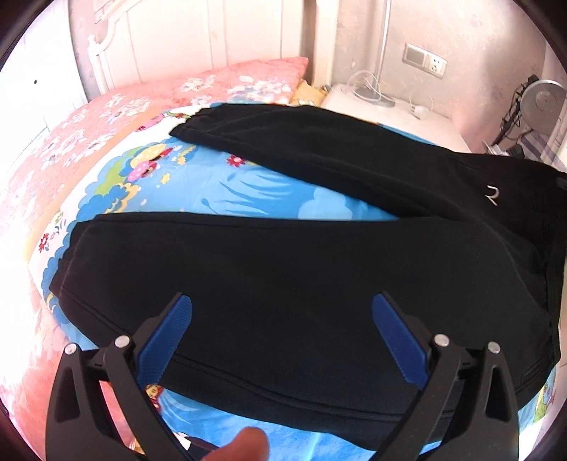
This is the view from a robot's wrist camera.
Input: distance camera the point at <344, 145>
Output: 33.2 cm
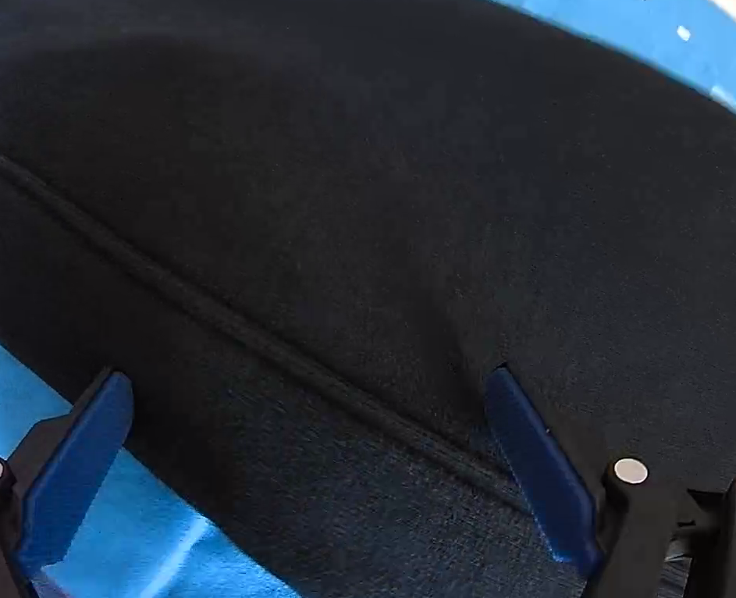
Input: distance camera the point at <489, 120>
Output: 15.4 cm
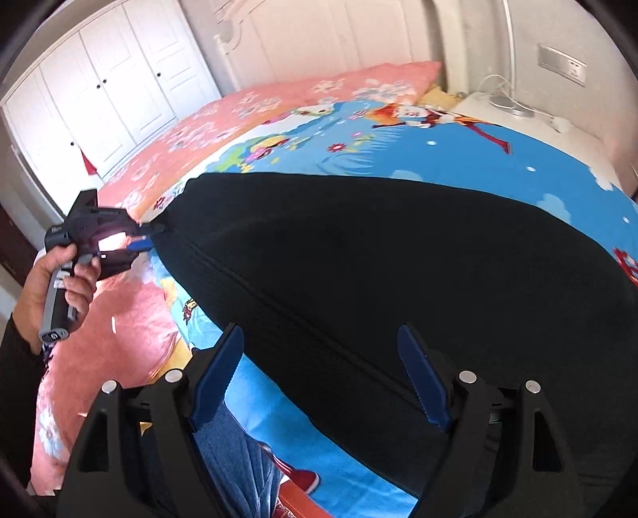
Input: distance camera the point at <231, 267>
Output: 24.2 cm
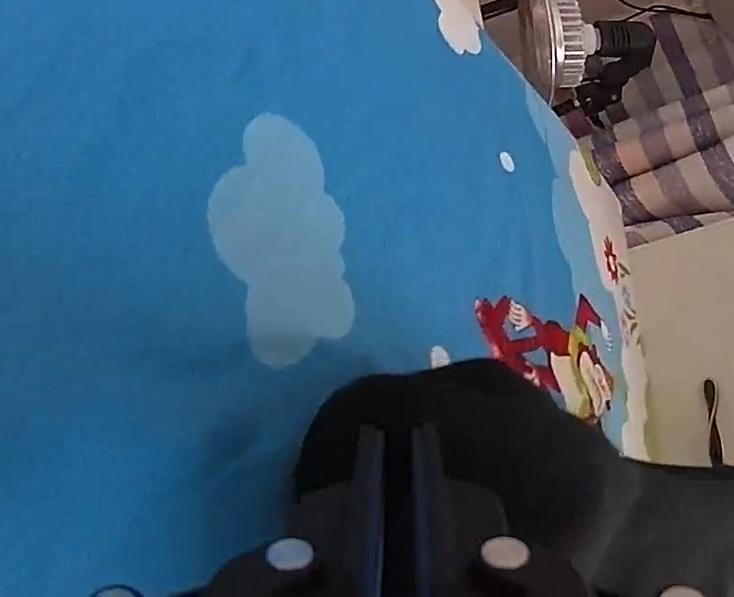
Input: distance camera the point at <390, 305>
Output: 20.0 cm
